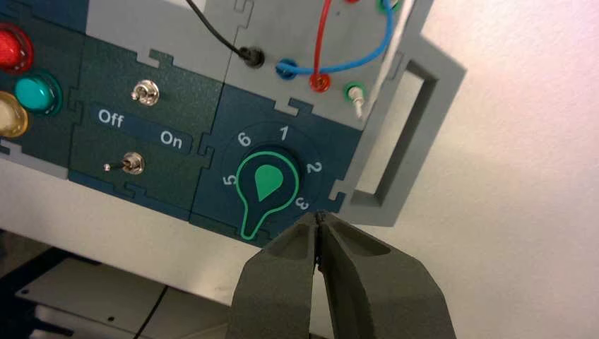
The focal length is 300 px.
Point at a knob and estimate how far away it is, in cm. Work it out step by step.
Location: (15, 42)
Edge pixels: (16, 26), (16, 73)
Size in the image = 73 - 26 = 47 px
Actual size ≈ 3.1 cm
Distance = focal length · actual size / size in the image = 300 · 3.1 / 47 = 19.8 cm
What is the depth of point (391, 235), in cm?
31.8
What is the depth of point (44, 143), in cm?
22.3
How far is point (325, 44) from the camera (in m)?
0.189
